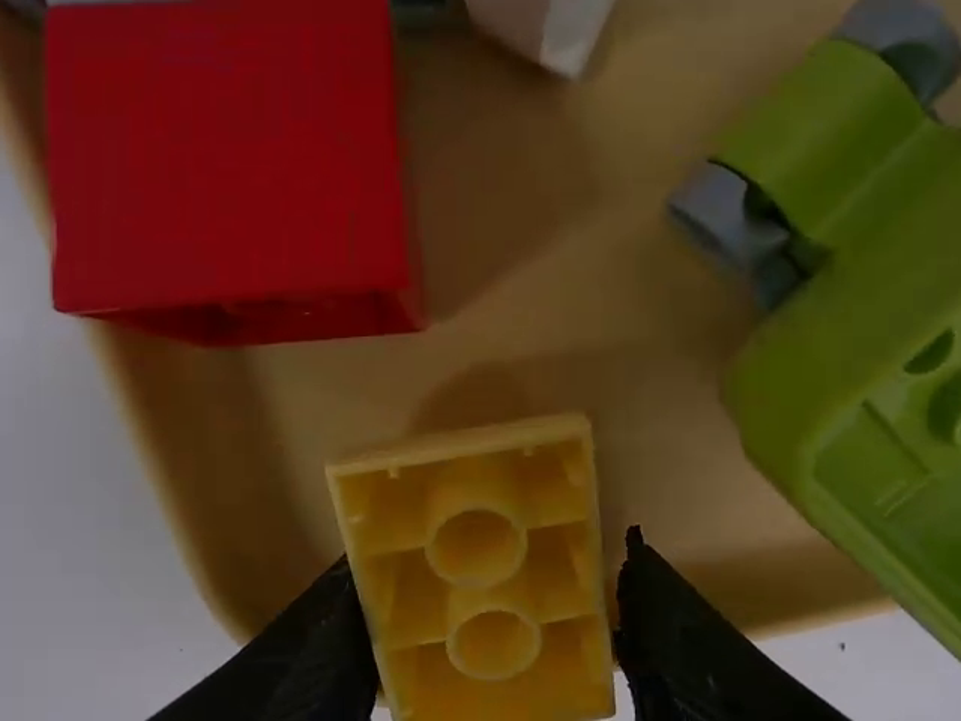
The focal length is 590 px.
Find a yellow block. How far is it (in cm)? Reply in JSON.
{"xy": [392, 601], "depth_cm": 8.0}
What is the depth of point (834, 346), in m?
0.06
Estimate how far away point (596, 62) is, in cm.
7.9
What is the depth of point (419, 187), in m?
0.08
